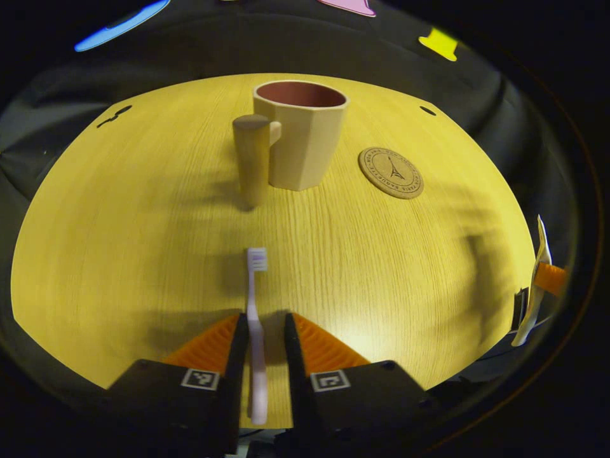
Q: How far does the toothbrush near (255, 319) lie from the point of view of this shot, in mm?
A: Close to 134 millimetres.
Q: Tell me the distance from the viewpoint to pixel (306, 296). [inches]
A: About 6 inches.
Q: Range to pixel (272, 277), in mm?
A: I'd estimate 153 millimetres.
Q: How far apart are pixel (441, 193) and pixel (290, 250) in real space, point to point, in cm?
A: They're about 23 centimetres apart.
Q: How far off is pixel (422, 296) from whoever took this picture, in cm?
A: Estimated at 17 centimetres.
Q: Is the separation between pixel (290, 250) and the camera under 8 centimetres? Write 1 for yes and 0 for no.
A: 0
